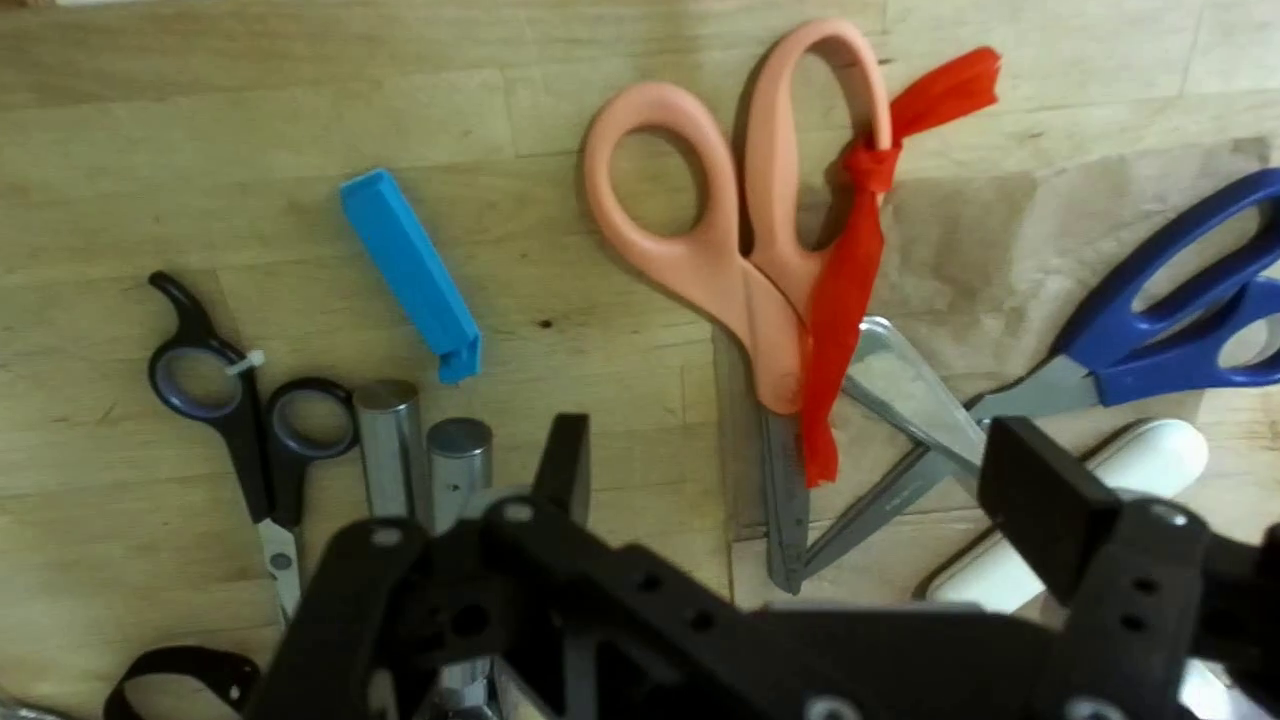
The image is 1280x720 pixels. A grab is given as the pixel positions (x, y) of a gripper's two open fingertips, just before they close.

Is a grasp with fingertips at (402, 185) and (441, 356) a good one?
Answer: No

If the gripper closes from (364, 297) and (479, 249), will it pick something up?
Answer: Yes

